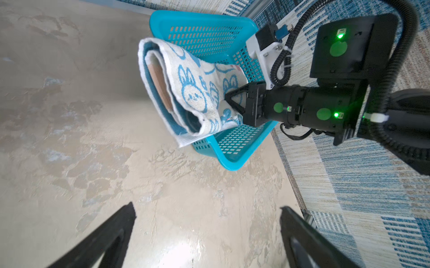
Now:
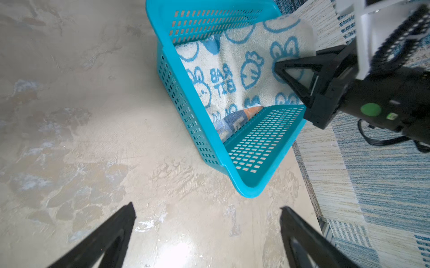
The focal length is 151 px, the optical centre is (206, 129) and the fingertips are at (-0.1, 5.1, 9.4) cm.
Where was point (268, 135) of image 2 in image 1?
[248, 130]
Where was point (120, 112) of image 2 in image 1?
[125, 105]
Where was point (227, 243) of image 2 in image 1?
[216, 222]
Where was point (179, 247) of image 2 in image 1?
[174, 220]
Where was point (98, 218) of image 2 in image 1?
[107, 190]
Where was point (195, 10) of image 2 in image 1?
[187, 26]
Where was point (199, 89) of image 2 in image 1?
[192, 92]
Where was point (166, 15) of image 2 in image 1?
[164, 28]
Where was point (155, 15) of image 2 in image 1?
[156, 27]
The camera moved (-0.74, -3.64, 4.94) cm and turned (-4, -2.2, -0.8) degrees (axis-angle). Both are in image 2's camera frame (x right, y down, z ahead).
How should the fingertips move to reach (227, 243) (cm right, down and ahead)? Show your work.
Same point in image 1: (216, 222)
Lens distortion: small
Corrected for the turn = (216, 222) rotated by (4, 2.2, 0.8) degrees = (220, 208)
Shift in y = 208 - 243 = -35 px
Pixels from centre = 208 - 129 = 79 px
Depth = (focal length · move down - pixels from centre · move ahead) / shift = (151 · (-3.64) - 79 · 4.94) / (-35) = (-549.64 - 390.26) / (-35) = -939.9 / (-35) = 26.9 cm
Right of the camera ≈ 3.8 cm
Down from the camera ≈ 19.2 cm
Offset = (right, down, depth) - fingertips = (3.8, 19.2, 26.9) - (-0.1, 5.1, 9.4) = (3.9, 14.1, 17.5) cm
If I closed now, would that point be between the fingertips? no
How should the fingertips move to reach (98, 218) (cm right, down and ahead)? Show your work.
Same point in image 1: (107, 190)
Lens distortion: small
Corrected for the turn = (107, 190) rotated by (4, 2.2, 0.8) degrees = (117, 176)
Shift in y = 176 - 218 = -42 px
Pixels from centre = 176 - 129 = 47 px
Depth = (focal length · move down - pixels from centre · move ahead) / shift = (151 · (-3.64) - 47 · 4.94) / (-42) = (-549.64 - 232.18) / (-42) = -781.82 / (-42) = 18.6 cm
Right of the camera ≈ -13.3 cm
Down from the camera ≈ 10.4 cm
Offset = (right, down, depth) - fingertips = (-13.3, 10.4, 18.6) - (-0.1, 5.1, 9.4) = (-13.2, 5.3, 9.2) cm
If I closed now, would that point be between the fingertips? no
